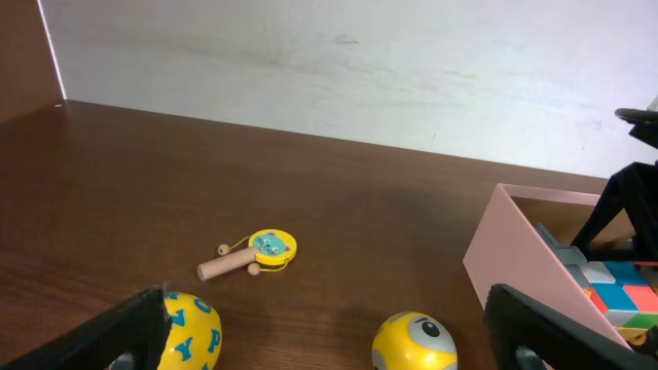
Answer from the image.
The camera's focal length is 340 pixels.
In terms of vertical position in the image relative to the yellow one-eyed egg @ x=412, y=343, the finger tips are further up.
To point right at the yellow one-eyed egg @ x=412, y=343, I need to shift 5 cm to the right and 11 cm down.
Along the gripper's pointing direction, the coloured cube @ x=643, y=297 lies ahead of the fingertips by 14 cm.
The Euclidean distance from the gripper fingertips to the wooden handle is 24 cm.
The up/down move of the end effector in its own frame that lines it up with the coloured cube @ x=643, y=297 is 14 cm down.
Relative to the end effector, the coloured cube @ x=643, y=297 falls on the right.
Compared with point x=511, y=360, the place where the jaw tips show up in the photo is higher.
